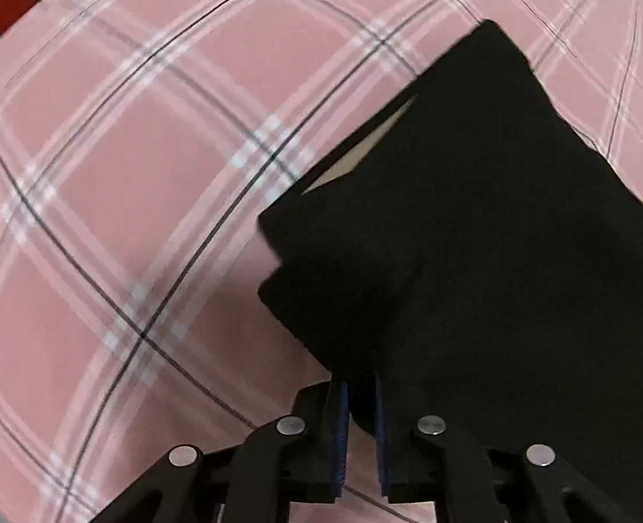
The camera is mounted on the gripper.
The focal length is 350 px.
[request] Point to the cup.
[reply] cup not visible
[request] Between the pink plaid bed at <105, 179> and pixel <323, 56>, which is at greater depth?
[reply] pixel <323, 56>
